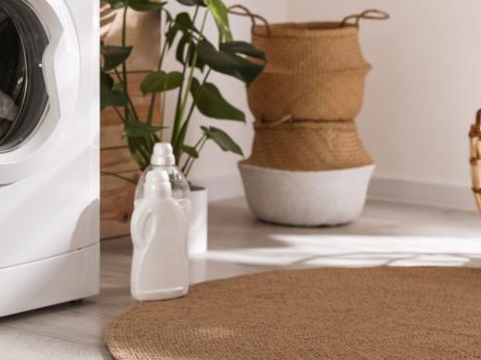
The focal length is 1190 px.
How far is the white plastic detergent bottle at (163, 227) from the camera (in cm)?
237.7
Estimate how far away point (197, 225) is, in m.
2.96
